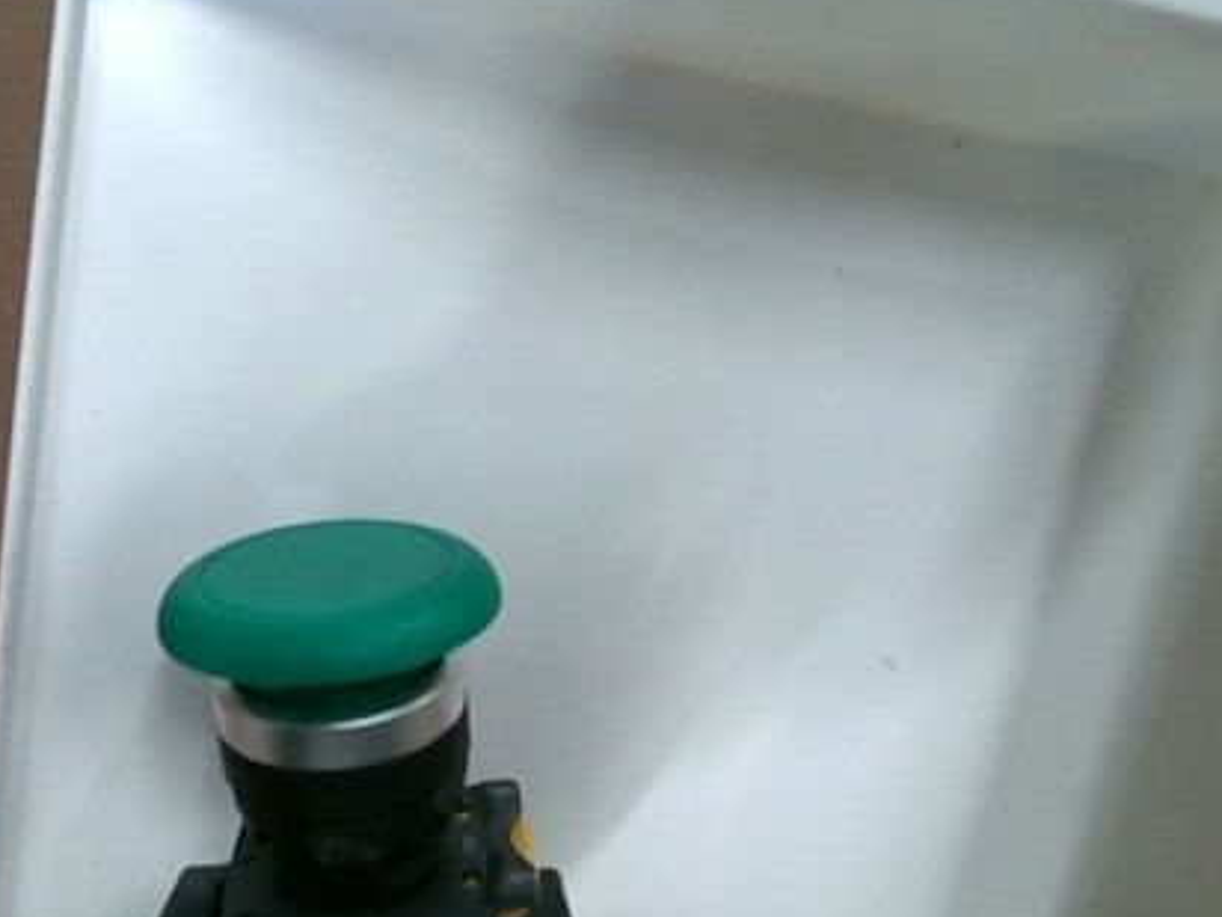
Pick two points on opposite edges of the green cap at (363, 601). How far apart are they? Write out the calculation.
True size ≈ 3.9 cm
Edge pixels: (157, 616), (500, 592)
Size in the image = √((500 - 157)² + (616 - 592)²) = 344 px
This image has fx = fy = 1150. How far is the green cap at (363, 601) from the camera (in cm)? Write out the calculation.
Depth = focal length × true size / size in the image = 1150 × 3.9 / 344 = 13.0 cm
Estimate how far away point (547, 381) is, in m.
0.184
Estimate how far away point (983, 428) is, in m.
0.189
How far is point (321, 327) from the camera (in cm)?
16.5
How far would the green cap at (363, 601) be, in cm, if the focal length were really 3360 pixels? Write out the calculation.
Depth = focal length × true size / size in the image = 3360 × 3.9 / 344 = 38.1 cm
